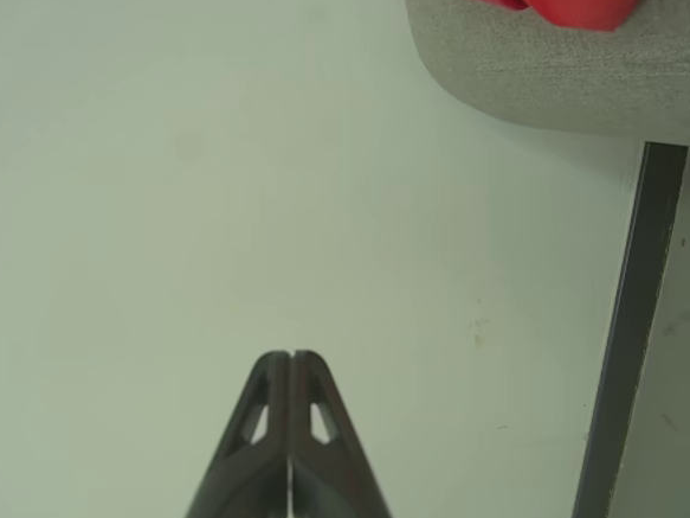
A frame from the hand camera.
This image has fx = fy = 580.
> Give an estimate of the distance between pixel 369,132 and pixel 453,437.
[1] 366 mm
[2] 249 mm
[1] 366 mm
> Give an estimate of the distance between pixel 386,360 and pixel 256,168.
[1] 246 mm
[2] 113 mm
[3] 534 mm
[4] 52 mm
[1] 246 mm
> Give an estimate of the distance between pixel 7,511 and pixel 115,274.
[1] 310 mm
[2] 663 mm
[1] 310 mm
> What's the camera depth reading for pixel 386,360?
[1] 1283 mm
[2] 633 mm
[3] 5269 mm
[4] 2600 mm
[2] 633 mm
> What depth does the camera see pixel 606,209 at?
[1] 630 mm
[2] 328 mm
[1] 630 mm
